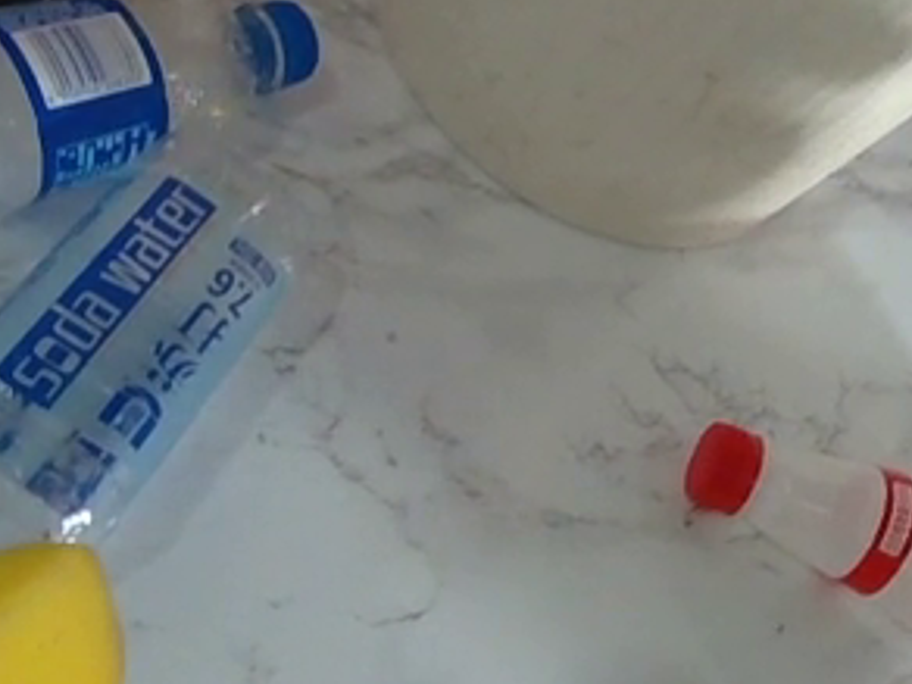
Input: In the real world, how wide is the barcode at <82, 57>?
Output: 3.1 cm
